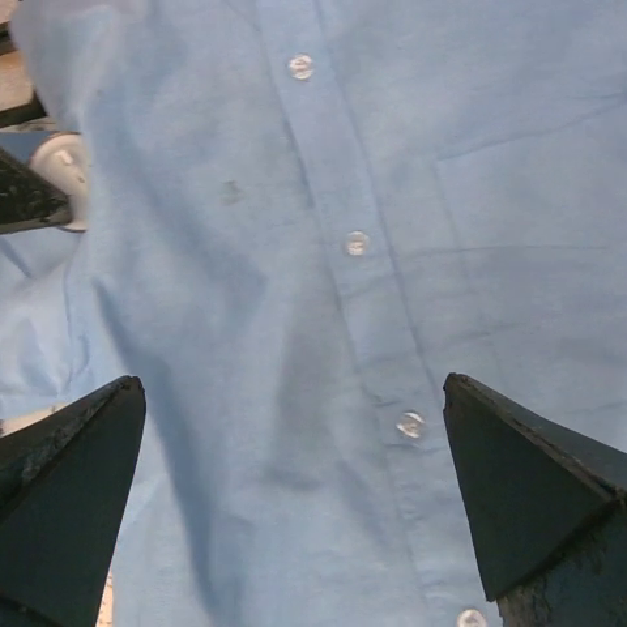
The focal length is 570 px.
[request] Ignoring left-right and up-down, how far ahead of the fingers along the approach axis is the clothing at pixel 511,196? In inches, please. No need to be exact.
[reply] 5 in more.
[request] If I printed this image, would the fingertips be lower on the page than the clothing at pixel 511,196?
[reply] Yes.
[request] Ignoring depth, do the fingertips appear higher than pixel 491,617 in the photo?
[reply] Yes.
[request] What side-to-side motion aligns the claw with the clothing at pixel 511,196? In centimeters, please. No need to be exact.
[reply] 10 cm right, more or less.
